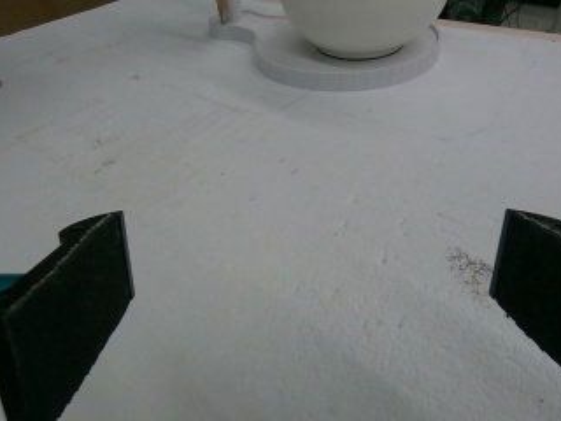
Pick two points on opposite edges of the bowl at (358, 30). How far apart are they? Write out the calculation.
True span ≈ 10.0 cm
Edge pixels: (295, 29), (425, 29)
Apparent span = 425 - 295 = 130 px
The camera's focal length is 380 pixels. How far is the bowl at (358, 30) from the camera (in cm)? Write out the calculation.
Depth = focal length × true span / apparent span = 380 × 10.0 / 130 = 29.2 cm
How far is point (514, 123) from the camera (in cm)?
24.5
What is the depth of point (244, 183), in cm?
22.6
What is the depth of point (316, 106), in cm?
28.6
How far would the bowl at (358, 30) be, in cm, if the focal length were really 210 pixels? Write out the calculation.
Depth = focal length × true span / apparent span = 210 × 10.0 / 130 = 16.2 cm
